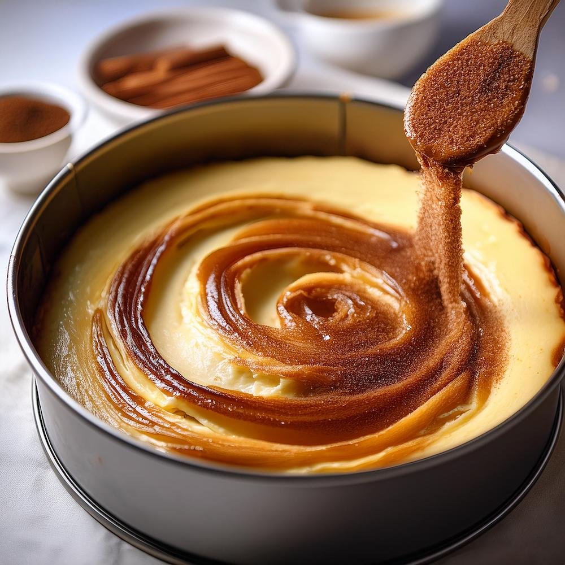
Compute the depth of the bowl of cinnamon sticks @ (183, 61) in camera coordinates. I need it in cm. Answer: 64.7 centimeters
